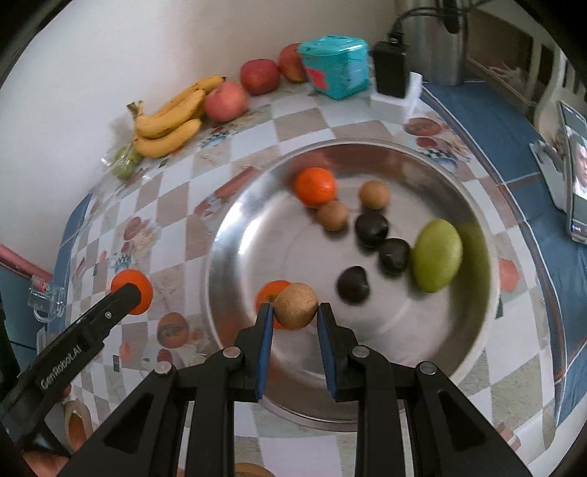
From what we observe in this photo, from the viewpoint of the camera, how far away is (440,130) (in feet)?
0.660

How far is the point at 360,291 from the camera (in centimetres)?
15.2

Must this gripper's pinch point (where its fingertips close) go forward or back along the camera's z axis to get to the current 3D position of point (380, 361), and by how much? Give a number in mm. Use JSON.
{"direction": "back", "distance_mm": 62}

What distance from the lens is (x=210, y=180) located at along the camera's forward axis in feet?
0.887

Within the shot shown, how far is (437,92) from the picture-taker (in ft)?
0.744

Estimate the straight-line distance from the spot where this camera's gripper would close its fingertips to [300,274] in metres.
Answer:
0.065

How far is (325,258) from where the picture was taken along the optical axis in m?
0.190

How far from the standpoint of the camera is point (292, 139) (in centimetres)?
25.4

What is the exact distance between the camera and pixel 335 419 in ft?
0.370

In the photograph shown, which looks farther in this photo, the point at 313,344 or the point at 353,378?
the point at 313,344

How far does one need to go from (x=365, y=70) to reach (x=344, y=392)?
0.360 metres

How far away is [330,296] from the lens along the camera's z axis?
17.6cm

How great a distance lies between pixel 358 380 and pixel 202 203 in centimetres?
25.7

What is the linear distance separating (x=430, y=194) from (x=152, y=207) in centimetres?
36.4

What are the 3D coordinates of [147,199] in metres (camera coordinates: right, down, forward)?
(-0.241, -0.087, 0.311)

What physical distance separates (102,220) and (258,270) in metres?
0.421

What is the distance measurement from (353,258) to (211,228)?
0.514 feet

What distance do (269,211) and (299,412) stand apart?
0.176 meters

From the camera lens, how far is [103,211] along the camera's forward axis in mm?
369

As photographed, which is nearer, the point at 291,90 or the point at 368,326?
the point at 368,326

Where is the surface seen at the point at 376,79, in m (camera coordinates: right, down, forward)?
(0.098, -0.201, 0.192)

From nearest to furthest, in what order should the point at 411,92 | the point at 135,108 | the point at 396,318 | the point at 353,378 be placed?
the point at 353,378 < the point at 396,318 < the point at 411,92 < the point at 135,108

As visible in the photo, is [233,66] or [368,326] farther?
[233,66]

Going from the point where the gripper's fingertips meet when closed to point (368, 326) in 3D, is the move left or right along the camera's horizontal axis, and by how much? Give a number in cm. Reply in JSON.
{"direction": "right", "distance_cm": 5.7}

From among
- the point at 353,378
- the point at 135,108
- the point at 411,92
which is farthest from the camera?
the point at 135,108

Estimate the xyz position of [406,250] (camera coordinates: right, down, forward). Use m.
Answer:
(0.085, -0.001, 0.153)

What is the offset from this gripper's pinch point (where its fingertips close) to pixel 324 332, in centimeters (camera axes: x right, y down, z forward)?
(1.3, 0.0, -3.3)
